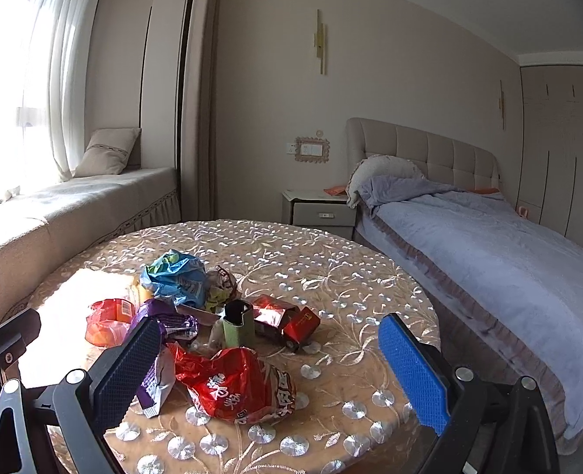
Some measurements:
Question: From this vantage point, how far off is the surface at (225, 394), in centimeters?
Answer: It's 18.0 centimeters away.

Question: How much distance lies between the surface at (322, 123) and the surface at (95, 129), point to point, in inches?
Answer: I get 66.6 inches.

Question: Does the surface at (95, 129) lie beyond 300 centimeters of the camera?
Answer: No

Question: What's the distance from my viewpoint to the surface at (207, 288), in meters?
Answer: Close to 0.337 meters.

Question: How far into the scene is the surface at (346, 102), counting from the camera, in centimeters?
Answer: Maybe 195.7 centimeters.

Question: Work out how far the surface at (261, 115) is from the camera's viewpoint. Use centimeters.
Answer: The camera is 188.9 centimeters from the surface at (261, 115).

